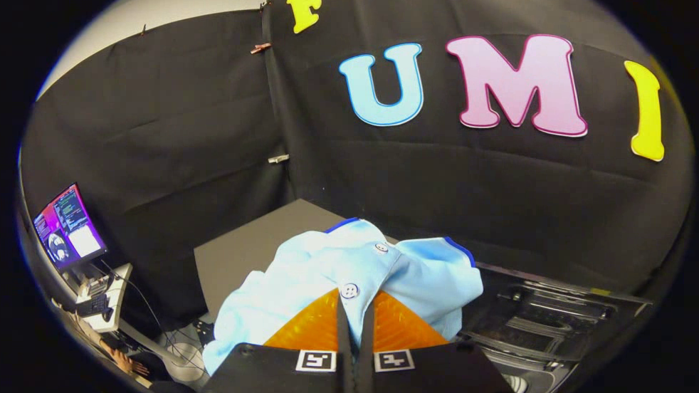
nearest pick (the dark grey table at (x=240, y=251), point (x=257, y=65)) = dark grey table at (x=240, y=251)
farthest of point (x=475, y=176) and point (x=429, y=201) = point (x=429, y=201)
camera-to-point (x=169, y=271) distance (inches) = 35.5
